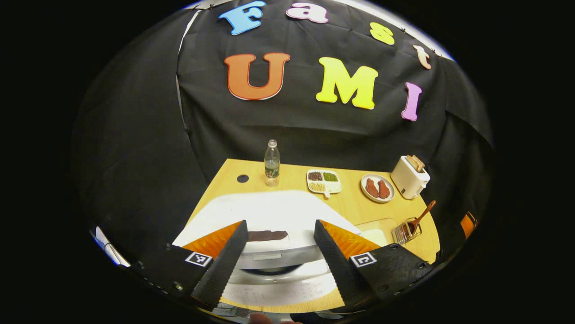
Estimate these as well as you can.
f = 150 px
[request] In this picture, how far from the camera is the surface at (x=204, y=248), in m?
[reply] Approximately 0.080 m.
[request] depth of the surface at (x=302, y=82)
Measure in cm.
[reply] Approximately 57.8 cm.
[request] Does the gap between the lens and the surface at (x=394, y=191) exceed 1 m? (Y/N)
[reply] N.
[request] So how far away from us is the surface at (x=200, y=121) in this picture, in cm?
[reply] Approximately 65.3 cm.
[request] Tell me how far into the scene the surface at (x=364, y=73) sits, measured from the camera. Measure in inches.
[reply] Approximately 20.1 in.
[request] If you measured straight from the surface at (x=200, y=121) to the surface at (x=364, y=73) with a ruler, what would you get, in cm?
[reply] Approximately 92.6 cm.
